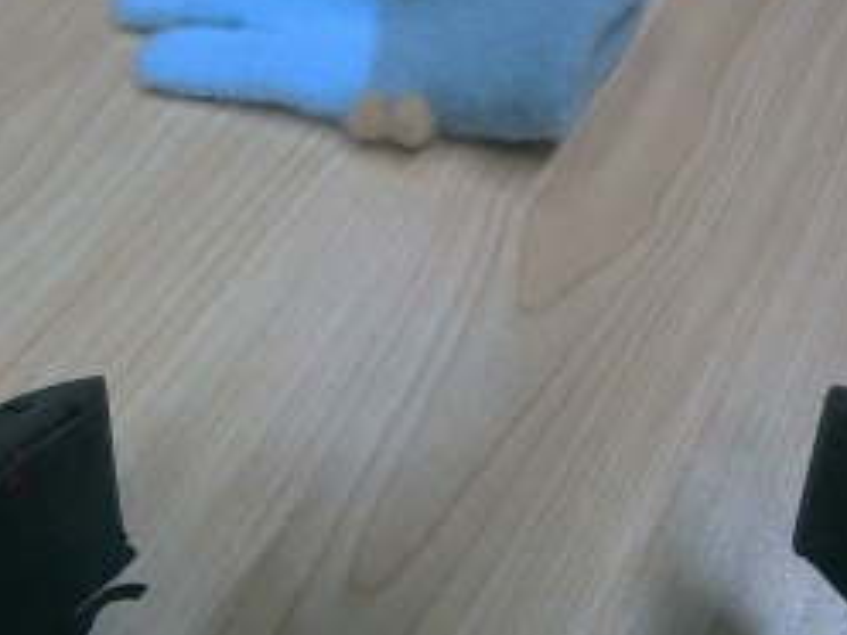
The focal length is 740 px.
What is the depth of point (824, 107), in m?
0.158
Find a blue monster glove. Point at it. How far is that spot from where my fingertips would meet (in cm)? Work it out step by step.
Where the fingertips would meet: at (452, 439), depth: about 11.4 cm
Blue monster glove: at (418, 59), depth: about 15.5 cm
Forward = object depth - fingertip depth = 15.5 - 11.4 = 4.1 cm
Right of the fingertips: about -0.4 cm
Down from the fingertips: about -7.7 cm
Straight-line distance = sqrt(forward^2 + right^2 + down^2) = sqrt(4.1^2 + (-0.4)^2 + (-7.7)^2) = 8.7 cm
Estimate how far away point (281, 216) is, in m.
0.152
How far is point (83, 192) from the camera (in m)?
0.160
